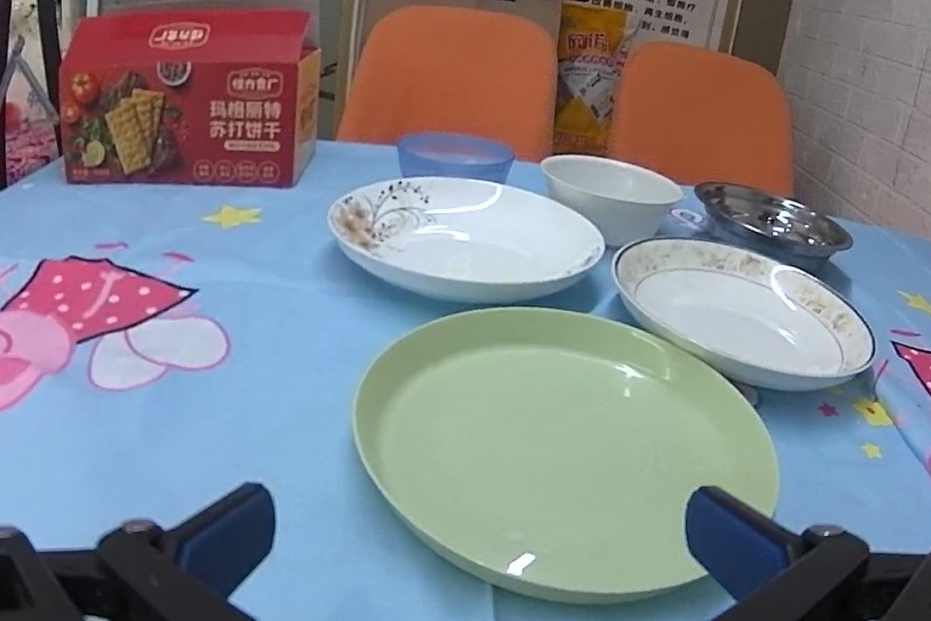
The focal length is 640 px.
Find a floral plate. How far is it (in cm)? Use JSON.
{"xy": [467, 239], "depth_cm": 45.4}
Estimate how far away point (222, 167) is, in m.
0.49
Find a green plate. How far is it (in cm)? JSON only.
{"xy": [565, 443], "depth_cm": 27.3}
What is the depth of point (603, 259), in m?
0.46
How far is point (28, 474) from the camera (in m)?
0.20
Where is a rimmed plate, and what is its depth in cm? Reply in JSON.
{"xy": [743, 312], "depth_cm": 40.8}
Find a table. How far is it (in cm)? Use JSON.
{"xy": [263, 384], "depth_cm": 27.9}
